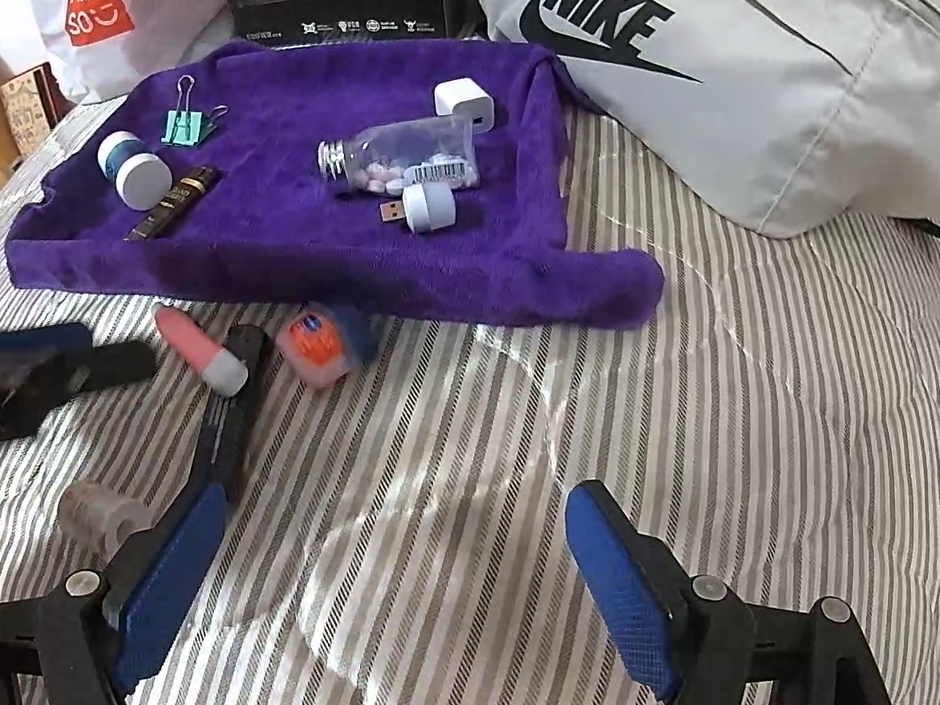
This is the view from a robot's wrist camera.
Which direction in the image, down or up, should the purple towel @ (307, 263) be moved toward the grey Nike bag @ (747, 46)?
up

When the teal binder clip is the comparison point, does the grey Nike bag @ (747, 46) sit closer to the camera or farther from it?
closer

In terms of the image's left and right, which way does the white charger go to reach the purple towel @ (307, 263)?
left

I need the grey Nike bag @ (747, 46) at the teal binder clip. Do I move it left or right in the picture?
left

